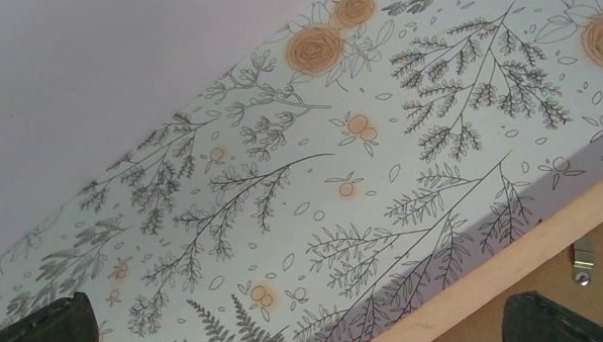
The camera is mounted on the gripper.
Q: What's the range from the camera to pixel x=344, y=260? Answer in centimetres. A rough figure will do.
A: 25 cm from the camera.
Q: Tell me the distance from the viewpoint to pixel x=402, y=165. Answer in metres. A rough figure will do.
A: Roughly 0.26 m.
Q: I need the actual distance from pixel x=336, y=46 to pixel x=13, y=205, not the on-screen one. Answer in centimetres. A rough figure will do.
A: Just about 24 cm.
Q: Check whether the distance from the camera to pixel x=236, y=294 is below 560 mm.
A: Yep.
